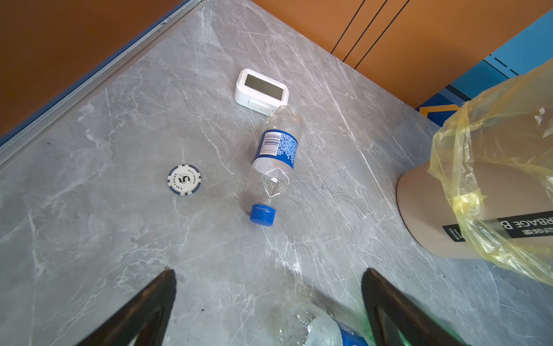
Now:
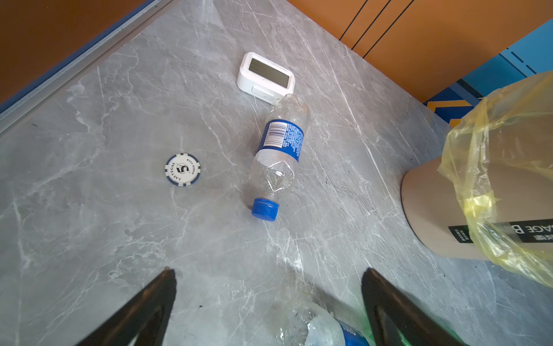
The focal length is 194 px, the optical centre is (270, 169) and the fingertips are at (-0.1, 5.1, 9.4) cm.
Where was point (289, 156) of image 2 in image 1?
[284, 163]
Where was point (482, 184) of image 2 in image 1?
[469, 182]
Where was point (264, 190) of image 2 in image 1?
[261, 196]
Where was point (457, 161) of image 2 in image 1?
[443, 161]
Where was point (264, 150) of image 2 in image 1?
[260, 158]
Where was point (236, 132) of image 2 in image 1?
[234, 143]
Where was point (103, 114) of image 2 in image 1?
[110, 131]
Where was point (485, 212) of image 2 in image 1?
[473, 209]
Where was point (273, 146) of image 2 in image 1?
[268, 154]
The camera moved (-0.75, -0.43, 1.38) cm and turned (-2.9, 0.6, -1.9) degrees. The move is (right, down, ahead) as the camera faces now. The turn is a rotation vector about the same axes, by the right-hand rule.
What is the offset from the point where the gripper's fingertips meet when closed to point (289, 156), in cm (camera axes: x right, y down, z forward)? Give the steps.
Same point in image 1: (284, 163)
Lens distortion: small
Corrected for the turn = (284, 163) rotated by (2.9, -0.6, 1.9) degrees = (282, 154)
Disparity in x = 282 - 289 = -7 px, too small to triangulate
Depth ≈ 23.2 cm
Right of the camera = (x - centre x) · depth / focal length = (289 - 270) · 23.2 / 194 = 2.3 cm
Down from the camera = (y - centre y) · depth / focal length = (156 - 169) · 23.2 / 194 = -1.6 cm
From the fingertips = (right, down, depth) - fingertips = (2.3, -1.6, 23.2) - (-0.1, 5.1, 9.4) = (2.4, -6.7, 13.8) cm
Between the fingers? no
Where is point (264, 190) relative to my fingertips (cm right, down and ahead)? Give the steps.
Same point in image 1: (261, 196)
Lens distortion: small
Corrected for the turn = (261, 196) rotated by (2.9, -0.6, 1.9) degrees = (258, 186)
Disparity in x = 258 - 264 = -6 px, too small to triangulate
Depth ≈ 22.9 cm
Right of the camera ≈ -0.7 cm
Down from the camera ≈ 2.3 cm
From the fingertips = (right, down, depth) - fingertips = (-0.7, 2.3, 22.9) - (-0.1, 5.1, 9.4) = (-0.6, -2.8, 13.5) cm
Between the fingers? no
